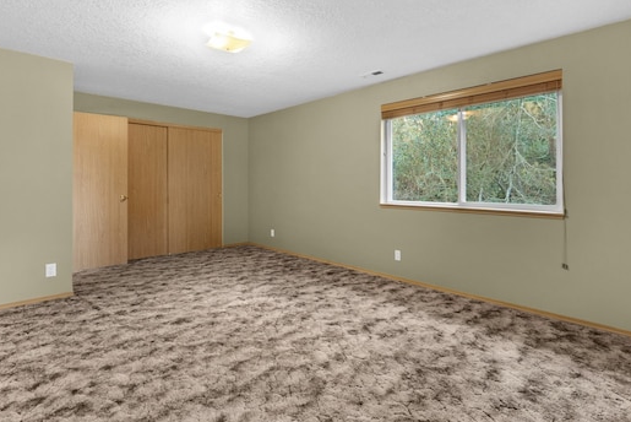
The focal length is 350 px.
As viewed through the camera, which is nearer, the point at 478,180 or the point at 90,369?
the point at 90,369

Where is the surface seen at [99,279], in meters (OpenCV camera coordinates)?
(-2.61, 0.82, 4.32)

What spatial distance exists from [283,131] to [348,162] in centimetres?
157

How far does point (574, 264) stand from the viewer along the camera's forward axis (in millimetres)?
2974

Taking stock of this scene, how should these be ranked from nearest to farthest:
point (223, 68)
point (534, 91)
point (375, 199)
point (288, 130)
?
point (534, 91) < point (223, 68) < point (375, 199) < point (288, 130)

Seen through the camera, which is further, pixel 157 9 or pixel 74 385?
pixel 157 9

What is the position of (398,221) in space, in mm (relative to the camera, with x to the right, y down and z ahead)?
(998, 119, 4261)

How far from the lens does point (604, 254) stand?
2.83 m

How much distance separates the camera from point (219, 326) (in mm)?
2886

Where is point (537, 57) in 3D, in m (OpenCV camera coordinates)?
(1.97, -1.37, 3.12)

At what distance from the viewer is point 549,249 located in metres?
3.10

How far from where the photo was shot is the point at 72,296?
12.0 feet

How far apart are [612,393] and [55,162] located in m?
4.75

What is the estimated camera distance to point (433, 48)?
3.25 metres

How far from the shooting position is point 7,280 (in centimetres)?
332

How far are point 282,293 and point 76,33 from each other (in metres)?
2.99

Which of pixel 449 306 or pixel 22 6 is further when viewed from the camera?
pixel 449 306

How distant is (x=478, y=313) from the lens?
10.5 feet

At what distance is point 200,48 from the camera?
3.25 metres

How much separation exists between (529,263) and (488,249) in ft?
1.23

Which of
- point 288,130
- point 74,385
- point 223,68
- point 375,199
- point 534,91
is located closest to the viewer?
point 74,385

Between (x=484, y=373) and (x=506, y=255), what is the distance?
1.52m

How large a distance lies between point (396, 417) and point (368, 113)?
3600 millimetres
